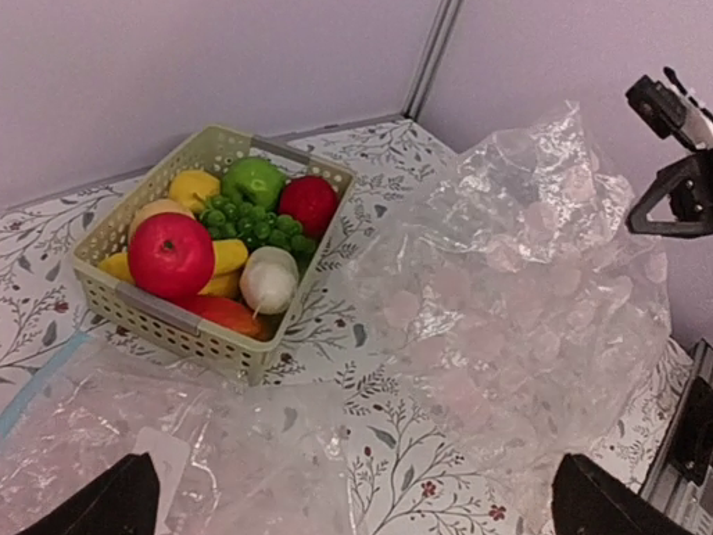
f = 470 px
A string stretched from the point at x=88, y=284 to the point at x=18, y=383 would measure 12 cm.
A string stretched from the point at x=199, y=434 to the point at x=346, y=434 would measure 14 cm.
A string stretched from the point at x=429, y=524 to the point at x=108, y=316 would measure 36 cm.
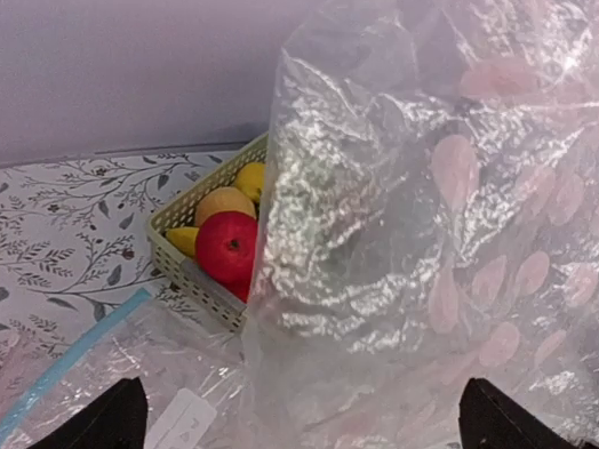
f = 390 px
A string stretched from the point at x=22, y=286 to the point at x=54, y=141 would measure 23 cm.
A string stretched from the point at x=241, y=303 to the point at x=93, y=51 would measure 36 cm.
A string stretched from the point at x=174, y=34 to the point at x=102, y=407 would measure 49 cm.
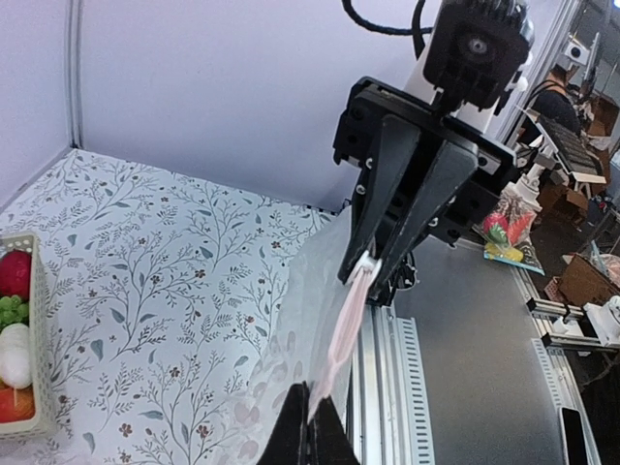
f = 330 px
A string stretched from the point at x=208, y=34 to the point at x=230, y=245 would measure 43 cm.
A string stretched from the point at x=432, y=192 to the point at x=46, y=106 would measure 82 cm.
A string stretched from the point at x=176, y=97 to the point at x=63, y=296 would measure 48 cm.
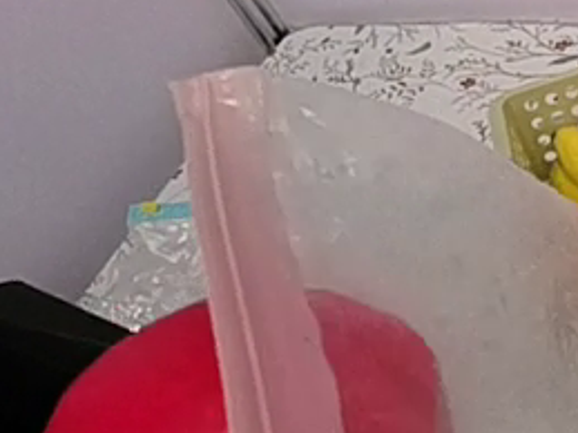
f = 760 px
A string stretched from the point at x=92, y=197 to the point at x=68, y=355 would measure 68 cm.
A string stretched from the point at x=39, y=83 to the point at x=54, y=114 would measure 4 cm.
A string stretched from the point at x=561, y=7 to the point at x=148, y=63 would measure 45 cm.
